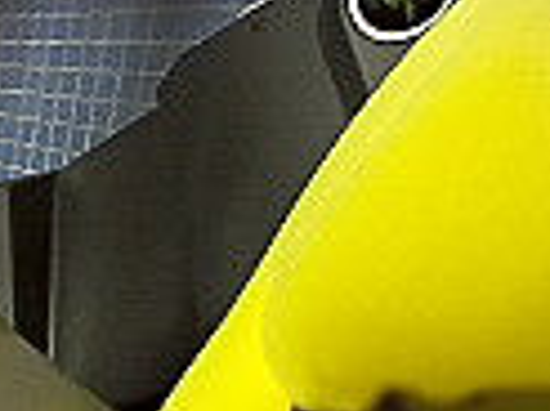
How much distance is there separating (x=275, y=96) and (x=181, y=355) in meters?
0.19

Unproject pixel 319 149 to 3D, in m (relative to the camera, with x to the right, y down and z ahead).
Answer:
(0.025, -0.031, 0.218)

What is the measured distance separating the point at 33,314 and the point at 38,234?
0.255 feet

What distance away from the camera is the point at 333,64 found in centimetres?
22.2

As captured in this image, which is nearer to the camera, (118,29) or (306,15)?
(306,15)

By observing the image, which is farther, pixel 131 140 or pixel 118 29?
pixel 118 29

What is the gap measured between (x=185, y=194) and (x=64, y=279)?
0.597 ft

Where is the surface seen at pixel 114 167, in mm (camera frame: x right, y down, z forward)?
(-153, -36, 369)

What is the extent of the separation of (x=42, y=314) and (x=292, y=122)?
291 millimetres

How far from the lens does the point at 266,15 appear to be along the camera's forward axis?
0.25 m

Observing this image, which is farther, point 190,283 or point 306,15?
point 190,283

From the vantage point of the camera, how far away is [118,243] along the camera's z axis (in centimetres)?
33.4

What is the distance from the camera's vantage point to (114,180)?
0.36 metres

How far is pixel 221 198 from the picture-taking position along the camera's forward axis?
247mm

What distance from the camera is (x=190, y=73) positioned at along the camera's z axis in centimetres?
28.0

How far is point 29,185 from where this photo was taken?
1.271ft

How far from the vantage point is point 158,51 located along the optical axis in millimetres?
652

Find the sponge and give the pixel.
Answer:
[489,221]
